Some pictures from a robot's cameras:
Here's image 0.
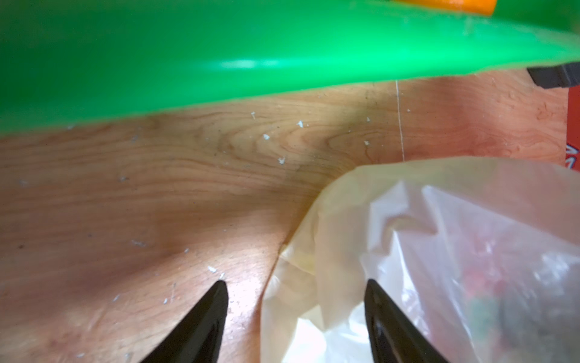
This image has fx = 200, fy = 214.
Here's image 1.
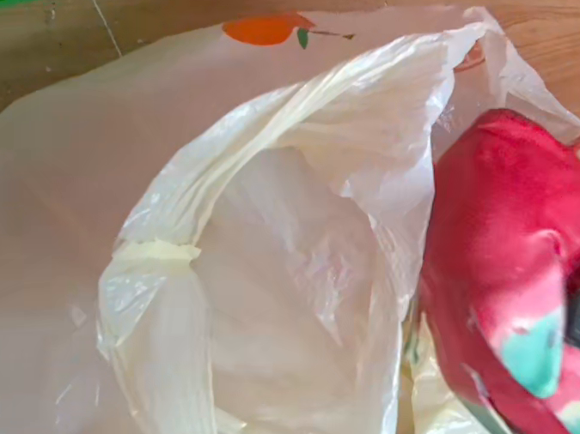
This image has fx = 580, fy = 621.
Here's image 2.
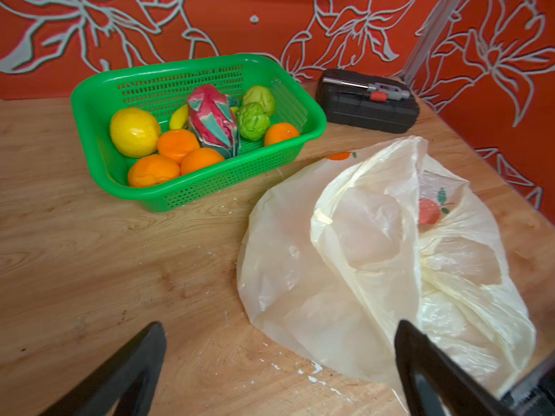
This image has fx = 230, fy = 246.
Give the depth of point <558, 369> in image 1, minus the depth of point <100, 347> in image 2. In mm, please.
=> -113 mm
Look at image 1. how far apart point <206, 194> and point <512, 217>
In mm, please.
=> About 109 mm
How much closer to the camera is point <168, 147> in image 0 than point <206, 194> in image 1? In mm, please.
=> 113 mm
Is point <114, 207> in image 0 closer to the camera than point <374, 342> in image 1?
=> Yes
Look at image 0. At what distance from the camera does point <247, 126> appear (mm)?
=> About 126 mm
